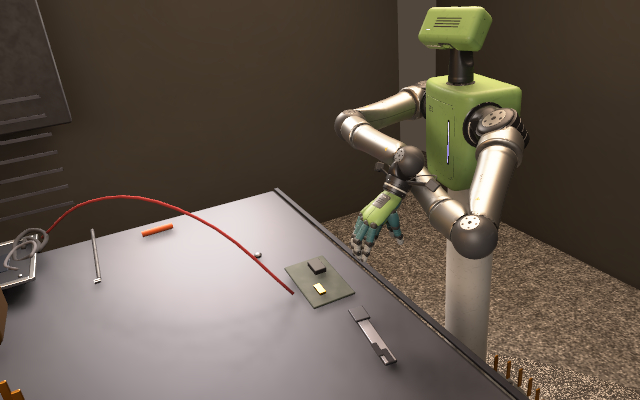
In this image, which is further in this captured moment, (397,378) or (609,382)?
(609,382)

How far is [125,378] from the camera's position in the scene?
1.250 meters

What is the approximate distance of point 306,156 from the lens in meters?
3.391

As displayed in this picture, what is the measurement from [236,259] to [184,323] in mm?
353

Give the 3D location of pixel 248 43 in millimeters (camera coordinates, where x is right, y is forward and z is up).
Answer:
(-425, 2959, 929)

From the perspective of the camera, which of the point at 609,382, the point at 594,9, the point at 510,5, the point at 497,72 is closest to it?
the point at 609,382

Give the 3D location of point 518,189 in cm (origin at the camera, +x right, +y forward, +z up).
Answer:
(127.4, 319.7, 6.7)

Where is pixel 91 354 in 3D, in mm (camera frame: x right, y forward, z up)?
(-617, 1346, -417)

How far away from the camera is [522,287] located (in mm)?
2719

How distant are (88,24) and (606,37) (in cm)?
258.9

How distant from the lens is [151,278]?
1673 millimetres

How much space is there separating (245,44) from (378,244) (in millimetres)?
1505

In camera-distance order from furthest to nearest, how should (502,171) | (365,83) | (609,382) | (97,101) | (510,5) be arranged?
(365,83)
(510,5)
(97,101)
(609,382)
(502,171)

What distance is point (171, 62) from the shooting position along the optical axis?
2.803 metres

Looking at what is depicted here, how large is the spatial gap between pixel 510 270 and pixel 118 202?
2320 mm

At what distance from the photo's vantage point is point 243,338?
135.1 centimetres

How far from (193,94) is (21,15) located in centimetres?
95.1

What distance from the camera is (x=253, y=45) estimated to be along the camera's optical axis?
2976 mm

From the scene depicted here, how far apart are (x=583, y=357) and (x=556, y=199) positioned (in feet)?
3.409

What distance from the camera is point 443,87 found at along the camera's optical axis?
1406 millimetres

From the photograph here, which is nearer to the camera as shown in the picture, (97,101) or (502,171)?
(502,171)

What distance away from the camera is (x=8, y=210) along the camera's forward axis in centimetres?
268.6
